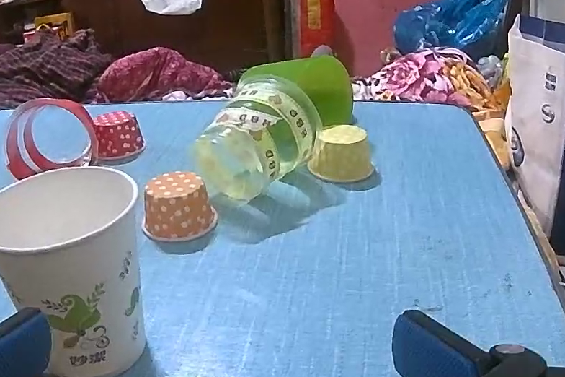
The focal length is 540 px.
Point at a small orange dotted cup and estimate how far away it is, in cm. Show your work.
Pixel: (179, 210)
Opposite edges: (180, 171), (180, 241)
Apparent size = 241 - 171 = 70 px
Actual size ~ 4.6 cm
Depth = focal length * actual size / apparent size = 540 * 4.6 / 70 = 35.5 cm
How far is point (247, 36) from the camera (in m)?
2.493
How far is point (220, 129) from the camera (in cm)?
34.2
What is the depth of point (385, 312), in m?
0.256
